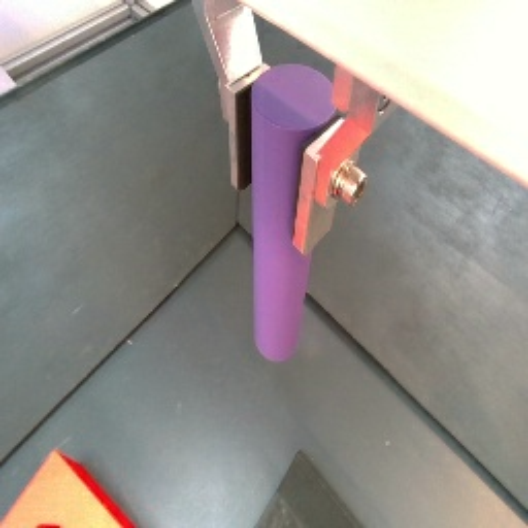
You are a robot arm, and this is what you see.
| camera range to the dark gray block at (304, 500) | 28.7 centimetres. |
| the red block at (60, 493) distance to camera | 26.2 centimetres. |
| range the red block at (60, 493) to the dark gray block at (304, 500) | 20.5 centimetres. |
